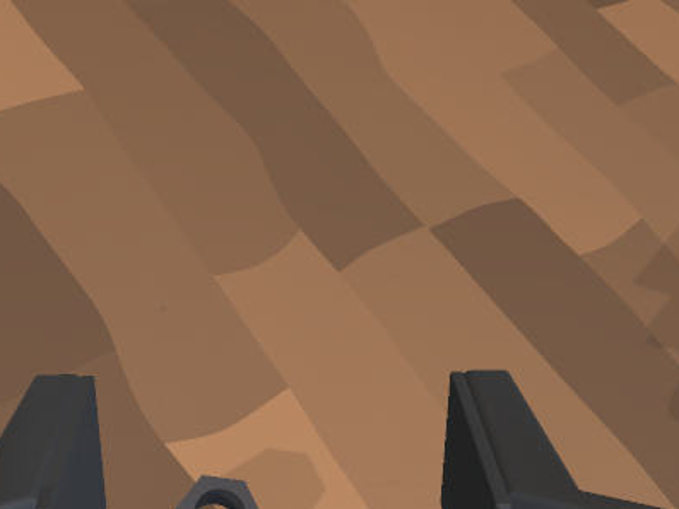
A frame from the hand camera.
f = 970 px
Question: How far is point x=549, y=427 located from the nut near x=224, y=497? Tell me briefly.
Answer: I'd say 8.7 centimeters.

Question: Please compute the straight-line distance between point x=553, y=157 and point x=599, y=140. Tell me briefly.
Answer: 2.1 centimeters

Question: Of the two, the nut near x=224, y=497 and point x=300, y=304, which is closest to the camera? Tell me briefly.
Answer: The nut near x=224, y=497 is nearer the lens.

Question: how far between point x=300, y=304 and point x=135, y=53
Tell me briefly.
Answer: approx 9.7 centimeters

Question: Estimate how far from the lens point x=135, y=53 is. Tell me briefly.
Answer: Depth: 28.7 centimeters.

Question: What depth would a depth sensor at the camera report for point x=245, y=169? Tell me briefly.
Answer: Roughly 27.0 centimeters from the viewpoint.

